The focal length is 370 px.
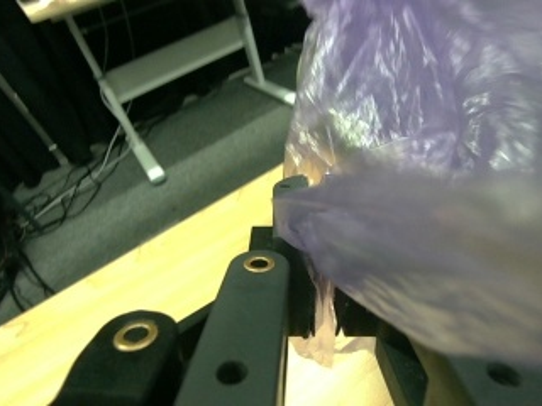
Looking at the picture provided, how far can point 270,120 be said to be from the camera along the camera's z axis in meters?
1.800

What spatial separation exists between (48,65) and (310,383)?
185.5cm

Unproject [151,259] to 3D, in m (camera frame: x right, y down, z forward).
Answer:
(-0.119, 0.057, 0.373)

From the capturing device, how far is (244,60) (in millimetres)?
2157

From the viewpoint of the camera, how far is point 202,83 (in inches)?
83.87

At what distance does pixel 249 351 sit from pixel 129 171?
1823mm

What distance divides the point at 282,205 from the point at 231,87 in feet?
7.217

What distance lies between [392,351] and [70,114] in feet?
6.623

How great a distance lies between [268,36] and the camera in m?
2.127

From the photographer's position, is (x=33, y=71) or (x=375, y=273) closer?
(x=375, y=273)

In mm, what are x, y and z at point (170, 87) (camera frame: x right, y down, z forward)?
(-550, -636, 2036)

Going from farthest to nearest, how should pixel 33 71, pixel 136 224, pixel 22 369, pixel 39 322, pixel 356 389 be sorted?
pixel 33 71 > pixel 136 224 > pixel 39 322 > pixel 22 369 > pixel 356 389

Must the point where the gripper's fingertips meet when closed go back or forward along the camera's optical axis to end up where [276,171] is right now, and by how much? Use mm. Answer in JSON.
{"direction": "forward", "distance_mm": 320}

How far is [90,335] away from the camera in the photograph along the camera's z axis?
0.325m

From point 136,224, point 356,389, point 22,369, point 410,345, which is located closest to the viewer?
point 410,345

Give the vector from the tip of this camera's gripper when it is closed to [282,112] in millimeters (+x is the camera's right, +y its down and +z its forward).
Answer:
(43, -460, 1725)

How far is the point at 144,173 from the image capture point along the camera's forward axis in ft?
5.612

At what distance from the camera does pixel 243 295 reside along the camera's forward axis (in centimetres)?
6.6

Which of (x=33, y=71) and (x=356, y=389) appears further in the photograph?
(x=33, y=71)

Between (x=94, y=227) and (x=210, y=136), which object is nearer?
(x=94, y=227)

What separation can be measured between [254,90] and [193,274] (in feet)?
6.107

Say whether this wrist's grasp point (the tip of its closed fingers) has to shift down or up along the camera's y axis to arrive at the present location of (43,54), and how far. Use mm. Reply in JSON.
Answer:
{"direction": "up", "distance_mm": 644}

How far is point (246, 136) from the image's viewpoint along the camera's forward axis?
175.4 cm

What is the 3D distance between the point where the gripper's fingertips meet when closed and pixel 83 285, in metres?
0.334

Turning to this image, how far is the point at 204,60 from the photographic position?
1.875m

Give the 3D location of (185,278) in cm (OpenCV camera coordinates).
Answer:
(-7.9, 7.0, 34.4)

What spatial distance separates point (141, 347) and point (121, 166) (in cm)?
188.5
